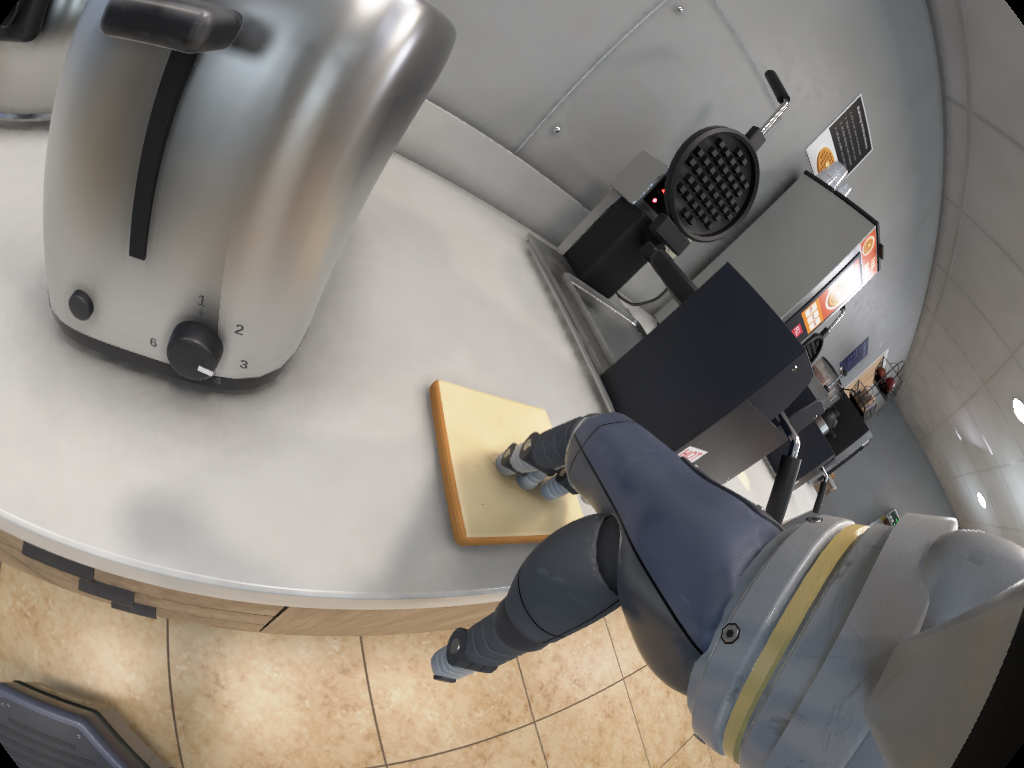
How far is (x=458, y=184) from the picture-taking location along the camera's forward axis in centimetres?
59.1

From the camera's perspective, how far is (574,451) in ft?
0.421

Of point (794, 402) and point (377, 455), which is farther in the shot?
point (794, 402)

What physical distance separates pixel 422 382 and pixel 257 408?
0.358 ft

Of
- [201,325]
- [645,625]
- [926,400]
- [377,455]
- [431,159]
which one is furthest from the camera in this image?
[926,400]

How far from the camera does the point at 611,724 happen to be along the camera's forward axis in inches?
39.52

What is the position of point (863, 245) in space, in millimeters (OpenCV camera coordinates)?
(788, -310, 541)

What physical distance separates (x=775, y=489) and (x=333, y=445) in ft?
1.347

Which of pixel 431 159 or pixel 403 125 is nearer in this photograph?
pixel 403 125

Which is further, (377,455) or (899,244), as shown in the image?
(899,244)

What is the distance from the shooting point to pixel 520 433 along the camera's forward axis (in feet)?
0.819

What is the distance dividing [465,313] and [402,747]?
1089 mm

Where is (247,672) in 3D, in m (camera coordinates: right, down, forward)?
(-0.625, 0.682, 0.545)

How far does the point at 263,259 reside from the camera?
10.1cm

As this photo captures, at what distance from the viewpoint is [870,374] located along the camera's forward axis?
2.157m

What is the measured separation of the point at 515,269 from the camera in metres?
0.487

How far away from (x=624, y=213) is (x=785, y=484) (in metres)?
0.468

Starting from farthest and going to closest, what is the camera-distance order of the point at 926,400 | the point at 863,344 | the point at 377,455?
1. the point at 926,400
2. the point at 863,344
3. the point at 377,455

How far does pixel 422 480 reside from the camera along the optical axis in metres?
0.191

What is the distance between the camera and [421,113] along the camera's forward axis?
476 millimetres

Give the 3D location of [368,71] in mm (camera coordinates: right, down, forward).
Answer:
(-39, -85, 72)

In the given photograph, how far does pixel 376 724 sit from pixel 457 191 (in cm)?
123.0

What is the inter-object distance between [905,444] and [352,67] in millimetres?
6101
